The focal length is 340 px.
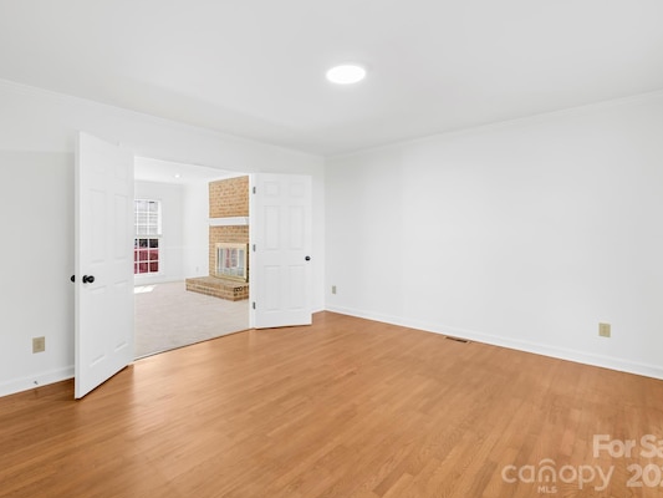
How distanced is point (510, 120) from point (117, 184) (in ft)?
12.9

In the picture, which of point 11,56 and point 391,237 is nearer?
point 11,56

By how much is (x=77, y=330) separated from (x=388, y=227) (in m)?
3.63

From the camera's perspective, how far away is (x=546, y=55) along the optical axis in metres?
2.29

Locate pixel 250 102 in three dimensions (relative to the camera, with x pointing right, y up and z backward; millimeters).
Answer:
(-737, 1330, -3069)

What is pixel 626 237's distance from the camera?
3128 millimetres

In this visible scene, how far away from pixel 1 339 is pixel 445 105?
4.18 metres

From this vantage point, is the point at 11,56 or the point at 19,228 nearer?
the point at 11,56

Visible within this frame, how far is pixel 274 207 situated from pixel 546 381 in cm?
347

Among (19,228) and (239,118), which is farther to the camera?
(239,118)

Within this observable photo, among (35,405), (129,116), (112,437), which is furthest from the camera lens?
(129,116)

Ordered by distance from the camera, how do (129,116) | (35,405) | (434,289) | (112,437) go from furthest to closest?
(434,289) → (129,116) → (35,405) → (112,437)

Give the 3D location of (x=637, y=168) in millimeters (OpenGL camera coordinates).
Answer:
(2682, 707, -3060)

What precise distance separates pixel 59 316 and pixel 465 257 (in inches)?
162

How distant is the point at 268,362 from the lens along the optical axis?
11.0 ft

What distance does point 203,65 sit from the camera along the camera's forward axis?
2372 millimetres

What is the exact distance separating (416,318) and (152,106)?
12.5 feet

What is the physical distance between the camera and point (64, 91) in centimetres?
278

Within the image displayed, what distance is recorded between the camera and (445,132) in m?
4.10

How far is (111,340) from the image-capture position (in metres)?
2.96

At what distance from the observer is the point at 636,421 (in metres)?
2.38

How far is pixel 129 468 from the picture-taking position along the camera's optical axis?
1818mm

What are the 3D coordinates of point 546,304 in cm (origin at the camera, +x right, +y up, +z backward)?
(219, -56, -356)
